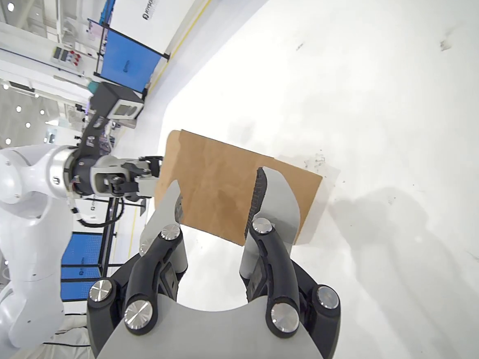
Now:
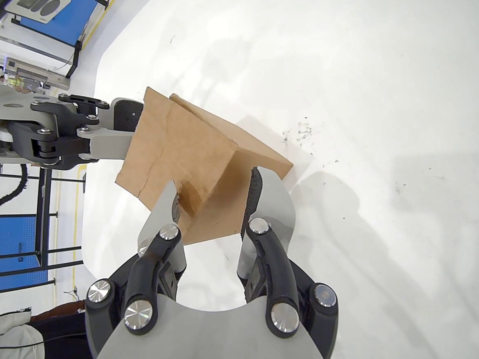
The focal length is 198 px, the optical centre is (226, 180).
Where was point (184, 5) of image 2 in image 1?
[232, 68]
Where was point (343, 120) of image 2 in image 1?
[348, 151]
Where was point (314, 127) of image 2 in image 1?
[327, 157]
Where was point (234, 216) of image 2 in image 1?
hidden
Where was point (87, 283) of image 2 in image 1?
hidden
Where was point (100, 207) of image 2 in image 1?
hidden
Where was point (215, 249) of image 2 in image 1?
hidden
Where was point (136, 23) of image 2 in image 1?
[196, 80]
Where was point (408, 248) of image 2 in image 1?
[401, 248]
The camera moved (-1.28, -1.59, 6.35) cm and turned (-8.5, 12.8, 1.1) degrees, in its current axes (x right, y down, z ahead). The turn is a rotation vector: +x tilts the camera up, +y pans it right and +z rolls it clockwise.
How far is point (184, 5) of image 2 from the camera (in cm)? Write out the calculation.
Match in image 1: (232, 68)
Lens distortion: too large to triangulate
Depth by eye ≈ 28.4 cm
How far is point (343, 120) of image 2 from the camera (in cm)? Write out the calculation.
Match in image 1: (348, 151)
Lens distortion: small
With the camera's turn undone = (348, 151) rotated by (8.5, -12.8, -1.1) degrees = (296, 123)
Disparity in x = 296 - 343 = -47 px
Pixels from centre = 296 - 226 = 70 px
Depth = (focal length * move right - pixels from centre * move ahead) / disparity = (198 * (-1.28) - 70 * 6.35) / (-47) = (-253.44 - 444.5) / (-47) = -697.94 / (-47) = 14.8 cm
